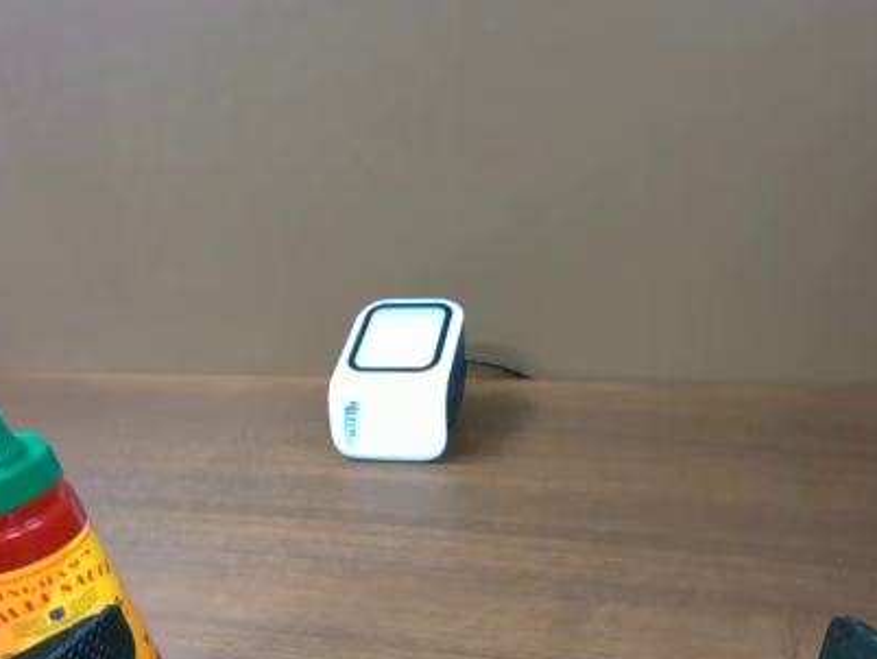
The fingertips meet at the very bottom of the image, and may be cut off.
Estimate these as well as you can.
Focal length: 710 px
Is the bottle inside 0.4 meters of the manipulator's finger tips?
Yes

